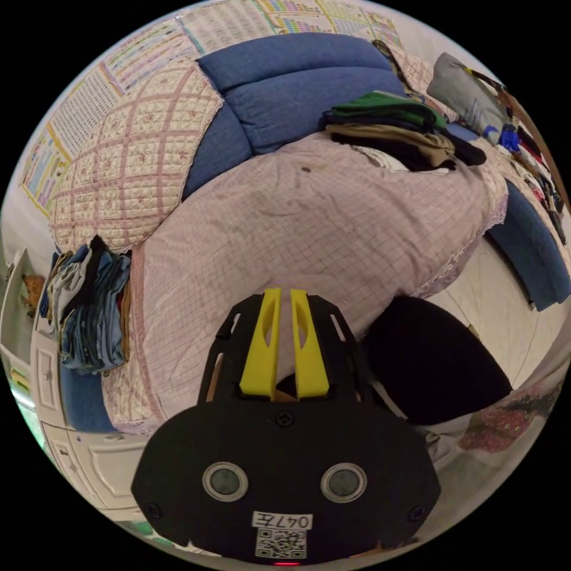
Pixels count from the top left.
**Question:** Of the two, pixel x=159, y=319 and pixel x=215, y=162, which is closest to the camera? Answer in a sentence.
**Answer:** Of pixel x=159, y=319 and pixel x=215, y=162, the camera is closer to pixel x=159, y=319.

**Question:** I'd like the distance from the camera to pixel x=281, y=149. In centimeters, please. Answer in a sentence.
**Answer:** From the viewpoint of this photo, pixel x=281, y=149 is 86.5 cm away.

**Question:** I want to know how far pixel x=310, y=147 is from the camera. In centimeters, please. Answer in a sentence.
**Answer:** In camera coordinates, pixel x=310, y=147 has a depth of 78.5 cm.

